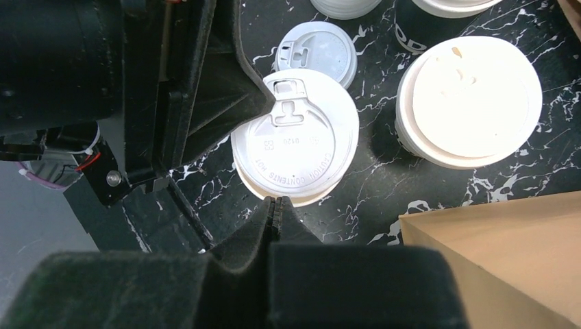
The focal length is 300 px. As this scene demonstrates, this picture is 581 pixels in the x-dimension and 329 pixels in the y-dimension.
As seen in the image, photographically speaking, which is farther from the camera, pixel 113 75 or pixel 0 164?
pixel 0 164

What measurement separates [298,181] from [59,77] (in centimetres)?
14.2

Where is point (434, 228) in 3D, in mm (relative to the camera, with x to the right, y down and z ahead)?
(104, 44, 214)

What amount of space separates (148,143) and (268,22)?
0.283 m

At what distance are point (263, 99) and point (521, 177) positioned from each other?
0.276 metres

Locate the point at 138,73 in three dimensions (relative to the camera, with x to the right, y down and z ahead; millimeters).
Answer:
(-43, -27, 84)

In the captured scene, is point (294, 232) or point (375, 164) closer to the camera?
point (294, 232)

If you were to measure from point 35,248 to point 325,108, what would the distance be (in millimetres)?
432

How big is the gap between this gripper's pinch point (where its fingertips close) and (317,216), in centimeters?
18.3

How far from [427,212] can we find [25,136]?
386mm

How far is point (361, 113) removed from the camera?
0.320 metres

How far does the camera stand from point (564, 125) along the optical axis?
286mm

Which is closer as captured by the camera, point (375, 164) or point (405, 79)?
point (405, 79)

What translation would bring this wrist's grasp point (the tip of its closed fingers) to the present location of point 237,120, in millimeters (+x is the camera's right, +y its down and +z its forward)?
(-23, -45, 24)

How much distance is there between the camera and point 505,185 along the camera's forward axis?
29.3 centimetres

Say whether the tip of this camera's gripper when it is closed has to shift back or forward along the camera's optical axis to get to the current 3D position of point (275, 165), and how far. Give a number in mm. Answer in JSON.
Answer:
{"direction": "forward", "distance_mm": 53}

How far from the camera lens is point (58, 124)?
94mm

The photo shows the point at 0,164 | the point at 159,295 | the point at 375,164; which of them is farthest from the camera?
the point at 0,164

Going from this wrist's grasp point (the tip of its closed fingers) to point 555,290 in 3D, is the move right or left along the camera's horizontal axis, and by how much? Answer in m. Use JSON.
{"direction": "right", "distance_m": 0.093}

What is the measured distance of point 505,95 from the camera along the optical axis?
18.8 centimetres

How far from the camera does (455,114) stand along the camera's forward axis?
193 mm

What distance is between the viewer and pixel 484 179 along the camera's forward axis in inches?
11.67

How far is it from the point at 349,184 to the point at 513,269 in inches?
8.14

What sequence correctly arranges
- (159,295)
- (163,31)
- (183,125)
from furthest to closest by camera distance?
(183,125), (163,31), (159,295)

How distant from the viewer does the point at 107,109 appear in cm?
9.8

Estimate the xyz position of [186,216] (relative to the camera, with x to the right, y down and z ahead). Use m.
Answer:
(-0.125, 0.058, 0.353)

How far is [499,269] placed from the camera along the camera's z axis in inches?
4.59
